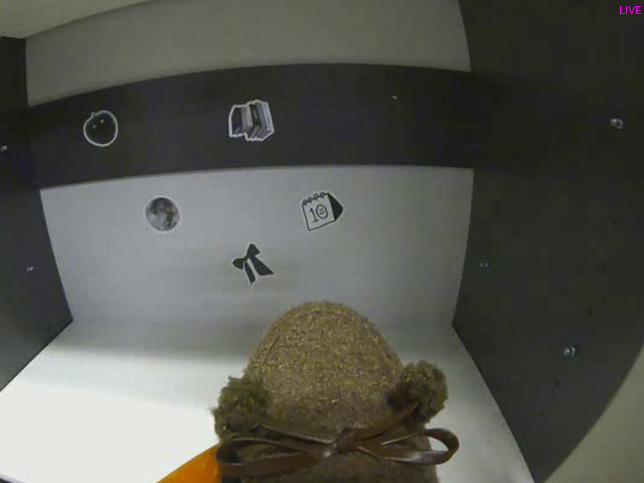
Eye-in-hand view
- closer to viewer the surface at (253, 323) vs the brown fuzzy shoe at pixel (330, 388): brown fuzzy shoe at pixel (330, 388)
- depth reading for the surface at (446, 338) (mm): 435
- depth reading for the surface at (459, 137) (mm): 385
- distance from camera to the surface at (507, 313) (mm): 318
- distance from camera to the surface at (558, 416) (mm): 209
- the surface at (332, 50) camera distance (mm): 352
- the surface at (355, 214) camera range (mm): 411
